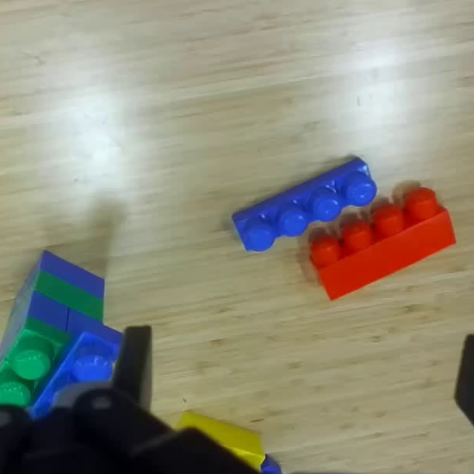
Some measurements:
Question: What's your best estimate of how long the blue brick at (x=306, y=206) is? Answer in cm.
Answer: close to 12.4 centimetres

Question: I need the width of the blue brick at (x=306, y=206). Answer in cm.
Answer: Best guess: 3.8 centimetres.

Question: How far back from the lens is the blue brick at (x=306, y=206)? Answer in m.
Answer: Around 0.499 metres.

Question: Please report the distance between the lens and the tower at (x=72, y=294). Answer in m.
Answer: Roughly 0.477 metres from the viewpoint.

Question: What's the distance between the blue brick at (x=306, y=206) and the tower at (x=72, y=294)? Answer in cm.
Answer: I'd say 21.5 centimetres.

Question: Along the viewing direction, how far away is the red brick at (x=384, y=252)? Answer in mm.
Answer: That's 525 millimetres.

